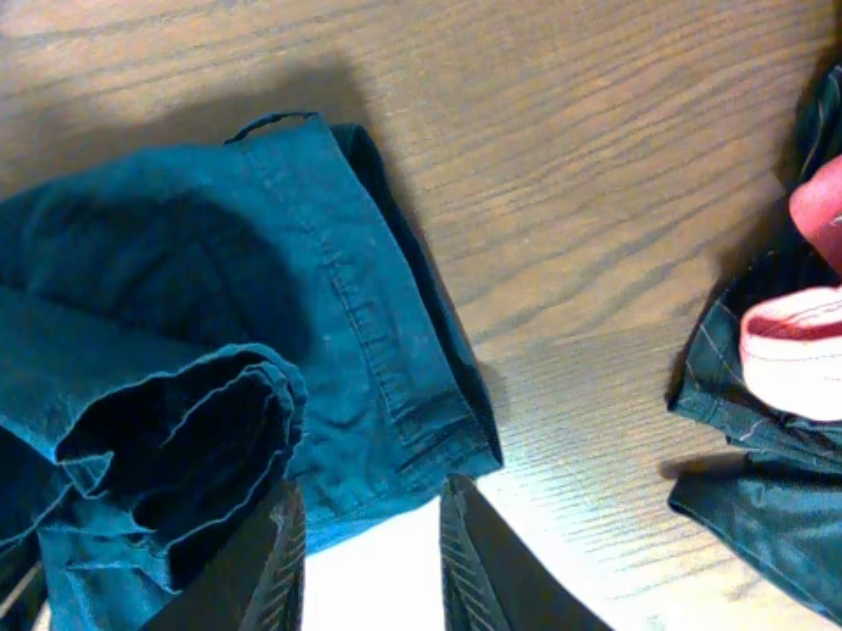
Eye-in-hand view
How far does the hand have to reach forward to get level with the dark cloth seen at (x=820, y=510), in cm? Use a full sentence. Depth-wise, along the approach, the dark cloth seen at (x=820, y=510) lies in front of the fingers by 17 centimeters.
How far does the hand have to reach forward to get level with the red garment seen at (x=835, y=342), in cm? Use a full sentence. Depth-wise, along the approach, the red garment seen at (x=835, y=342) lies in front of the fingers by 16 centimeters.
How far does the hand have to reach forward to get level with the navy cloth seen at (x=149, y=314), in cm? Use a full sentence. Depth-wise, along the approach, the navy cloth seen at (x=149, y=314) lies in front of the fingers by 19 centimeters.
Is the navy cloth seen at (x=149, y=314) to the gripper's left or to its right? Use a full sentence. Aligning the TCP with the navy cloth seen at (x=149, y=314) requires a shift to the left.
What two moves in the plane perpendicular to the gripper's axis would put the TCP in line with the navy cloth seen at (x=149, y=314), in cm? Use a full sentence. The alignment correction needed for the navy cloth seen at (x=149, y=314) in the gripper frame is 11 centimeters left and 5 centimeters down.
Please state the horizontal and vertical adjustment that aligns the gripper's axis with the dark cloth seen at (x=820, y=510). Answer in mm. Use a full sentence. To center the dark cloth seen at (x=820, y=510) on the tool axis, the gripper moves 249 millimeters right and 158 millimeters down.
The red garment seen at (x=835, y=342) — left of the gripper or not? no
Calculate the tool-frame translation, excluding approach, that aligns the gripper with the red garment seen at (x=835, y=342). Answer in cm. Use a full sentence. To center the red garment seen at (x=835, y=342) on the tool axis, the gripper moves 21 centimeters right and 5 centimeters down.
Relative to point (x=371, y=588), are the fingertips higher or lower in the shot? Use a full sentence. In the shot, the fingertips appear higher than point (x=371, y=588).
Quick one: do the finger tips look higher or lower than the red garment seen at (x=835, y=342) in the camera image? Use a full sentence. In the camera image, the finger tips appear lower than the red garment seen at (x=835, y=342).
